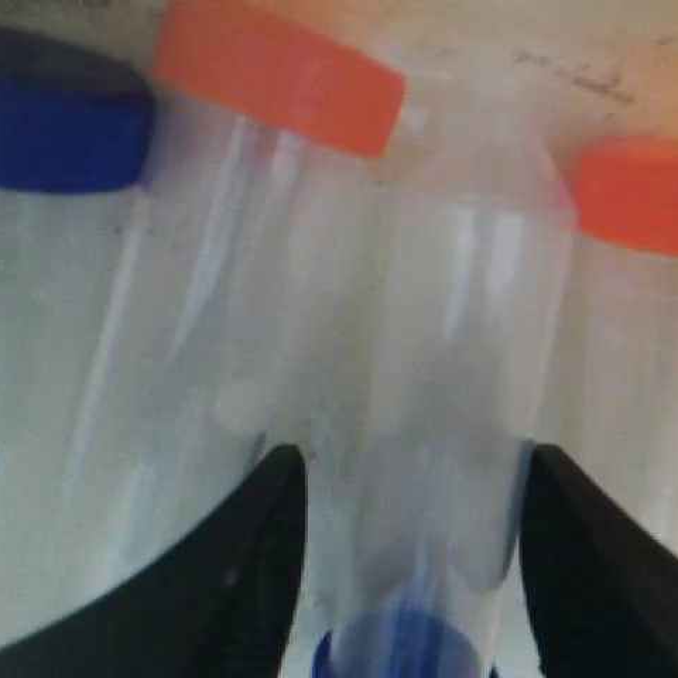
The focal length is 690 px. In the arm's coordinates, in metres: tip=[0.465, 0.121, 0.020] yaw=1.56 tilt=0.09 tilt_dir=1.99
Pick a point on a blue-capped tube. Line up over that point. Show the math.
Blue-capped tube: pixel (445, 425)
Spot straight below the gripper: (418, 496)
Offset right in the picture ≈ 0.004 m
Offset up in the picture ≈ 0.014 m
Picture right, in the arm's axes = (cos(yaw), sin(yaw)) = (cos(1.56), sin(1.56)) = (0.011, 1.000)
Picture up, in the arm's axes = (-sin(yaw), cos(yaw)) = (-1.000, 0.011)
Move = offset right × picture right + offset up × picture up = 0.004 × (0.011, 1.000) + 0.014 × (-1.000, 0.011) = (-0.014, 0.004) m
New position = tip + move = (0.465, 0.121) + (-0.014, 0.004) = (0.451, 0.125) m
Length of the move = √((-0.014)² + 0.004²) = 0.015 m
Lined up before the move (within 0.02 m)? 0.015 < 0.02, so yes
